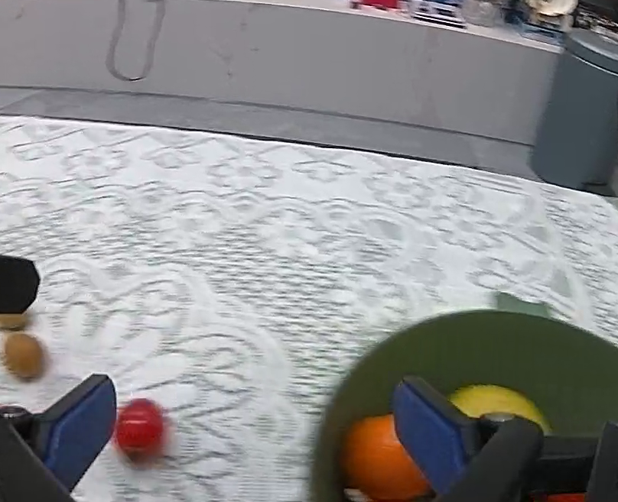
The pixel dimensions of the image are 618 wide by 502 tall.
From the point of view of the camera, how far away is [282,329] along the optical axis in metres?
0.36

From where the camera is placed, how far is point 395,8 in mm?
1501

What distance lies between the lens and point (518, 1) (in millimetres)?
1533

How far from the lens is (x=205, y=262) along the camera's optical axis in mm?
400

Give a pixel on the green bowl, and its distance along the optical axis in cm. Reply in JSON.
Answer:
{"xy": [533, 346], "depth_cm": 27.0}

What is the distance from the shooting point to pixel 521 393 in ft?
0.90

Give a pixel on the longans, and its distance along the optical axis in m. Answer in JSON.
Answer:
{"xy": [24, 353], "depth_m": 0.289}

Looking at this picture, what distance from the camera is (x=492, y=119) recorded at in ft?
5.14

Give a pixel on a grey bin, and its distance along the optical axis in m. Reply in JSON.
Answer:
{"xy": [590, 109], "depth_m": 1.286}

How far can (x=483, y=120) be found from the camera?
1.57 metres

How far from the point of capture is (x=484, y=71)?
4.864ft

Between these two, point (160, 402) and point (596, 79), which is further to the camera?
point (596, 79)

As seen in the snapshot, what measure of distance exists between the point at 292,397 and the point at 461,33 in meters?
1.36

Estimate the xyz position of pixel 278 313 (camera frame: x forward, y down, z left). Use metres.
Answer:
(0.368, 0.040, 0.019)

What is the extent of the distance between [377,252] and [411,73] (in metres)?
1.21

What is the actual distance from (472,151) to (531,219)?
3.581 ft

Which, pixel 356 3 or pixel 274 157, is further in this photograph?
pixel 356 3

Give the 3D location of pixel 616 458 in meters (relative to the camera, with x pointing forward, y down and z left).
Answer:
(0.076, 0.032, -0.048)

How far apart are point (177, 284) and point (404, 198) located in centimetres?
22.1

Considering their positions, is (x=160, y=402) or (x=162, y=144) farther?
(x=162, y=144)

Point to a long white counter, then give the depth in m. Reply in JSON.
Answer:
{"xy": [189, 40], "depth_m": 1.483}
